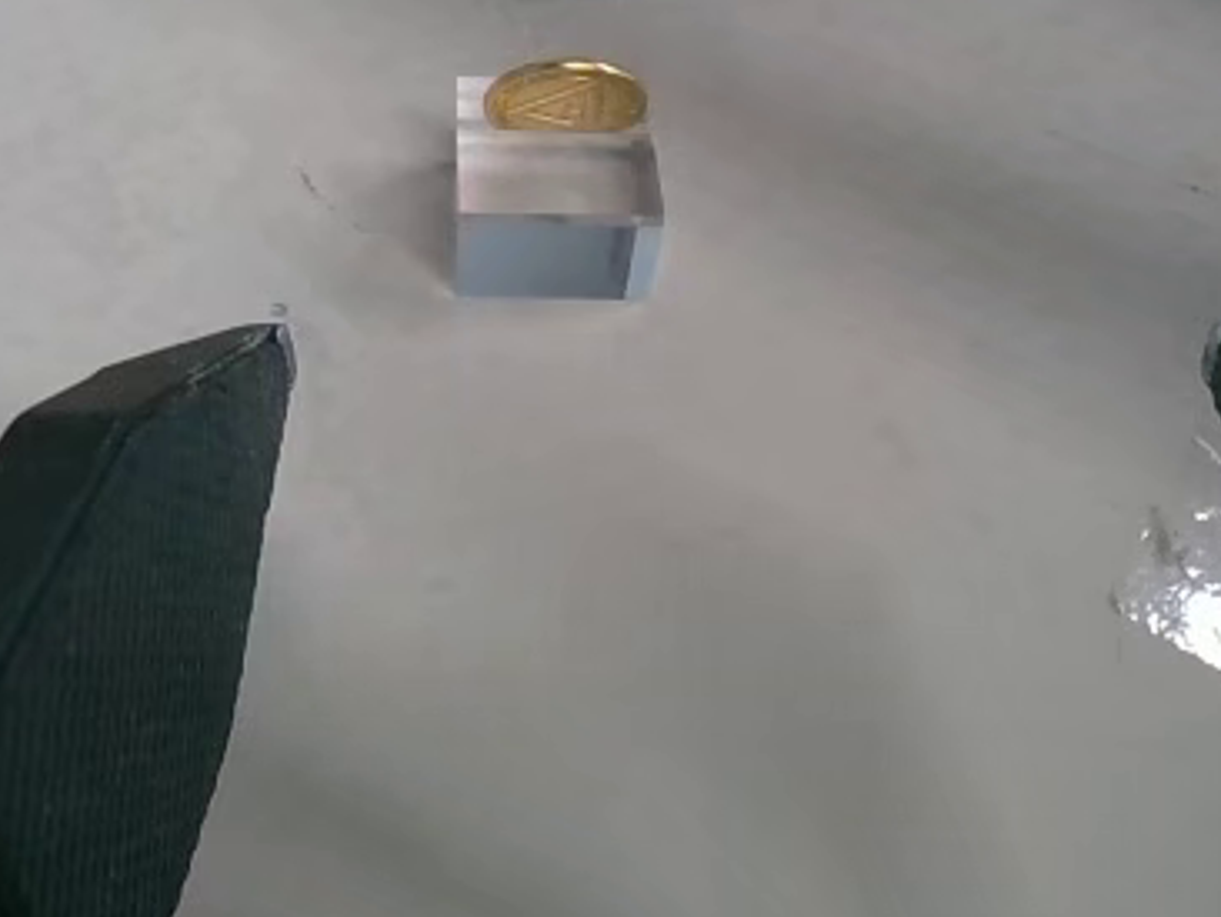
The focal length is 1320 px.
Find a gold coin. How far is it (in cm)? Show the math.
Position in the image: (568, 98)
Opposite edges: (485, 96), (645, 96)
Apparent size = 645 - 485 = 160 px
True size ≈ 2.5 cm
Depth = focal length · true size / apparent size = 1320 · 2.5 / 160 = 20.6 cm
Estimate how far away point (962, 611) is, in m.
0.165
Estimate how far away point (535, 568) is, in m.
0.162
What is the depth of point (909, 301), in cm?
20.0
